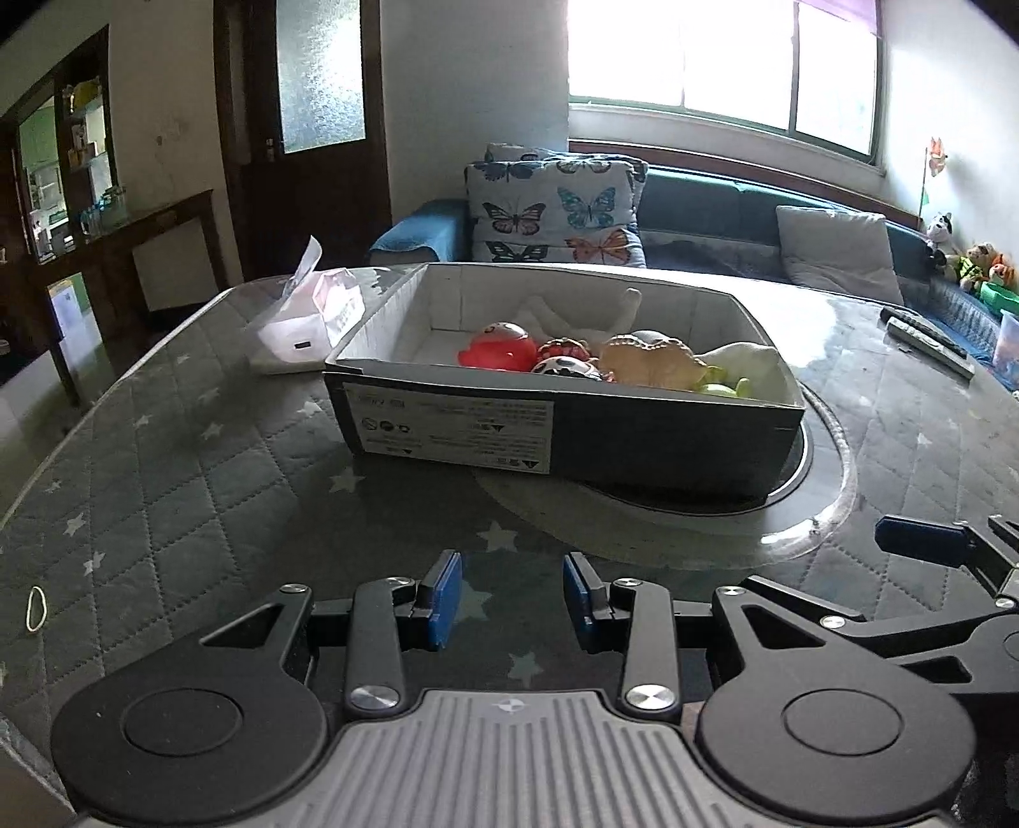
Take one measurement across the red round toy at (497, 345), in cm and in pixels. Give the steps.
Real size ≈ 5.0 cm
Edges: (468, 344), (537, 348)
Apparent size = √((537 - 468)² + (348 - 344)²) = 69 px
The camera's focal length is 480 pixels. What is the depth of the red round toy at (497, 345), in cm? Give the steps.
Distance = focal length × real size / apparent size = 480 × 5.0 / 69 = 34.8 cm
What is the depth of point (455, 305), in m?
0.417
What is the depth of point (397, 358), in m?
0.364
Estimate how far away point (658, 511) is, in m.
0.268
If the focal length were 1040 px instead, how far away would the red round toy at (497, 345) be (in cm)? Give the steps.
Distance = focal length × real size / apparent size = 1040 × 5.0 / 69 = 75.4 cm
